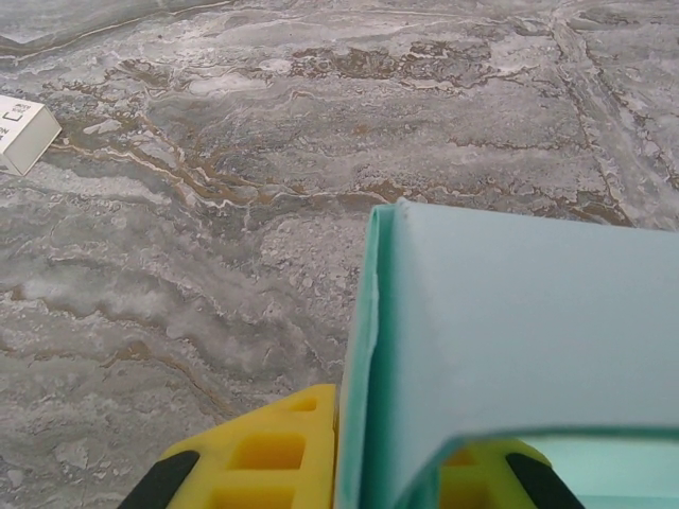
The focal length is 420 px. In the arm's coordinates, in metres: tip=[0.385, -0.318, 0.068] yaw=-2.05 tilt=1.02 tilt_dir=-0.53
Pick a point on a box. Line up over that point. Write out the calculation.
Box: pixel (29, 127)
Spot straight below the gripper: (338, 445)
Offset right in the picture ≈ -0.134 m
Offset up in the picture ≈ 0.119 m
Picture right, in the arm's axes = (cos(yaw), sin(yaw)) = (cos(-2.05), sin(-2.05)) = (-0.461, -0.887)
Picture up, in the arm's axes = (-sin(yaw), cos(yaw)) = (0.887, -0.461)
Move = offset right · picture right + offset up · picture up = -0.134 · (-0.461, -0.887) + 0.119 · (0.887, -0.461) = (0.167, 0.064) m
Target = tip + move = (0.385, -0.318) + (0.167, 0.064) = (0.552, -0.254) m
Length of the move = √(0.167² + 0.064²) = 0.179 m
Lined up before moving (within 0.02 m)? 0.179 ≥ 0.02, so no
